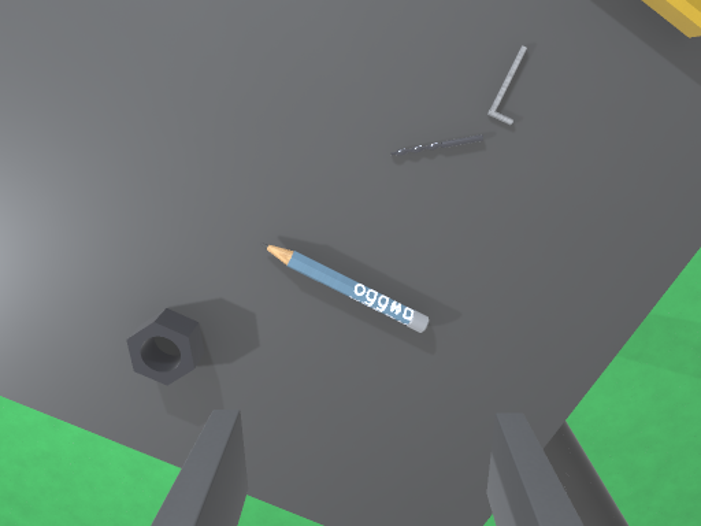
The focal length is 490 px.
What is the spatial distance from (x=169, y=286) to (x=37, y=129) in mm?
115

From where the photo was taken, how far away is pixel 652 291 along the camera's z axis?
301 millimetres

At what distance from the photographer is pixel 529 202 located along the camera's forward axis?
0.285m

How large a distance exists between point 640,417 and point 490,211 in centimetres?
128.1

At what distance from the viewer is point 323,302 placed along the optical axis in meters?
0.310

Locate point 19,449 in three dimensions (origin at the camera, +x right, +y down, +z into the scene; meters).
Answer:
(-0.929, 0.525, 1.385)

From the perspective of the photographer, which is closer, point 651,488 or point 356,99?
point 356,99

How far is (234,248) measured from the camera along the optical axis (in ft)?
0.983

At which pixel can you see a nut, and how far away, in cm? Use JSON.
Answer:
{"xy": [156, 358], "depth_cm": 31.6}

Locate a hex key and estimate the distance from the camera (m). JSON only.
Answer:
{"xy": [504, 88], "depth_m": 0.262}

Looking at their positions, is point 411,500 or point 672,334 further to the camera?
point 672,334

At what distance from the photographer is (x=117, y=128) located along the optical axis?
278 mm

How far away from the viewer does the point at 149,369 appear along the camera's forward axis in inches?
12.05

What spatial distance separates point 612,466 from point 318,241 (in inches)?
55.00

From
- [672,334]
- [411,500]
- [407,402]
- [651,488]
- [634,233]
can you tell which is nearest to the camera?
[634,233]

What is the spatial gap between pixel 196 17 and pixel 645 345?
1.300m

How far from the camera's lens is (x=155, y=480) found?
55.36 inches

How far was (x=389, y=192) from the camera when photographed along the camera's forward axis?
0.285 meters

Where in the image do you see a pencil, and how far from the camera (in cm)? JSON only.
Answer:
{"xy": [349, 288], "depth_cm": 29.5}

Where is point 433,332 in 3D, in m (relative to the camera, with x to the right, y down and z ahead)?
(0.053, 0.044, 0.314)
